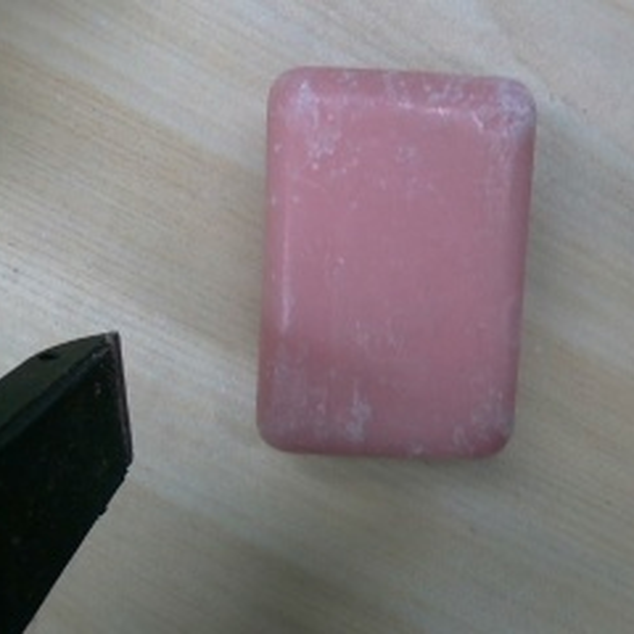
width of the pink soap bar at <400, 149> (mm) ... 50
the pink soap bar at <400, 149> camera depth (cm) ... 11
